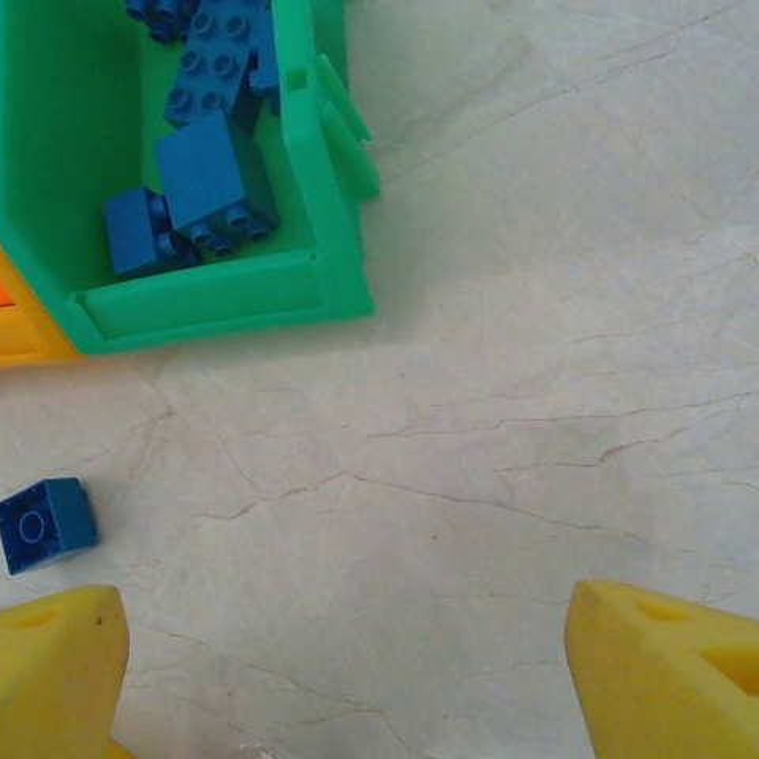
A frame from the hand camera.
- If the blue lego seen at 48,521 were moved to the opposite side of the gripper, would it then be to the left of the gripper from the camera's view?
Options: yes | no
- no
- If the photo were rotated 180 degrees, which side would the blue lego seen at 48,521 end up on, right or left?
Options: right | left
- right
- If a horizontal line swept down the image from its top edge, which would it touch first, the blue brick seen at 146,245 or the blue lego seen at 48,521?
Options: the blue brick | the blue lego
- the blue brick
